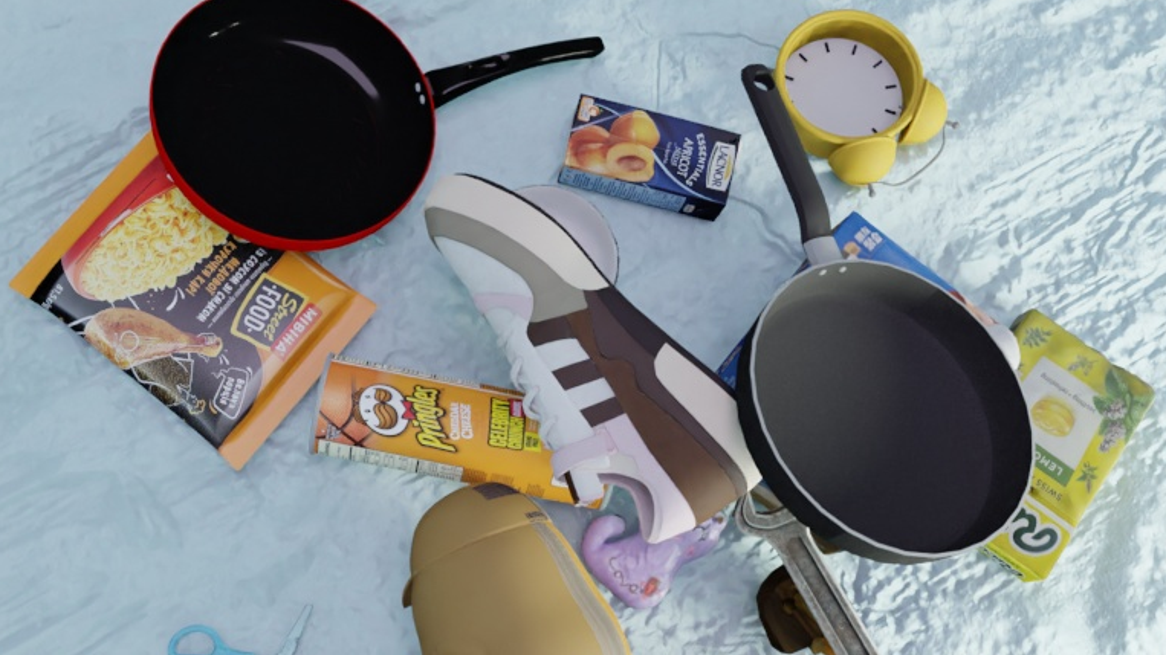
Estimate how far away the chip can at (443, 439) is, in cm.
100.9
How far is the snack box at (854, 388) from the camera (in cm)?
103.5
